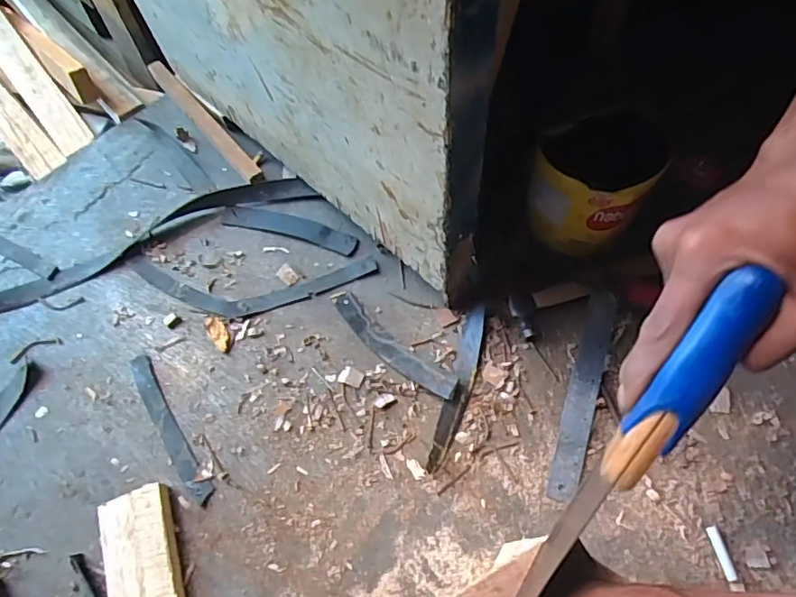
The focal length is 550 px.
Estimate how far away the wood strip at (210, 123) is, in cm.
88.7
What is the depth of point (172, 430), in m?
0.712
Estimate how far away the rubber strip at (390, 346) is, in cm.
74.2
